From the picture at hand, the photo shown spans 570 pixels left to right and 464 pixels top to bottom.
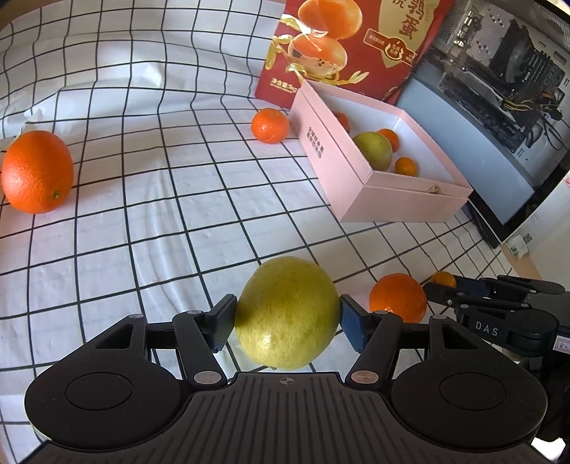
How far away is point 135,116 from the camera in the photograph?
27.2 cm

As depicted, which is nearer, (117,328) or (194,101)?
(117,328)

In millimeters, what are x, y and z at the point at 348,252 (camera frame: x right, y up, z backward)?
(58, -16, -243)

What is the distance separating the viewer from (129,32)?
23.3 cm

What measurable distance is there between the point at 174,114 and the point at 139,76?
72 millimetres

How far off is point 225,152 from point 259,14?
0.820 ft

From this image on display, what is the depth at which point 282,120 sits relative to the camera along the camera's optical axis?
0.29 meters

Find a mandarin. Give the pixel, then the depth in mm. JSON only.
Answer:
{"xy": [270, 126], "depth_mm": 288}

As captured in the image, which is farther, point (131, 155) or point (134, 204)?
point (131, 155)

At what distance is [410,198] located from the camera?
0.26 m

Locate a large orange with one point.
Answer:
[37, 171]

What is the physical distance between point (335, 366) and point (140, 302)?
0.14 meters

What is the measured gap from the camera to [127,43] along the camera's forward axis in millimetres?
223

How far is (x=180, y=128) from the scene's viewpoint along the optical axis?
0.923 feet

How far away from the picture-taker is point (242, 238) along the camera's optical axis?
0.22 meters

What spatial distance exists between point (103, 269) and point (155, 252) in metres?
0.04

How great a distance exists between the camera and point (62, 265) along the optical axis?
0.487ft

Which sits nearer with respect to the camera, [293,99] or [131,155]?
[131,155]

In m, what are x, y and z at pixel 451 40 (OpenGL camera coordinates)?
(0.359, 0.424, -0.377)
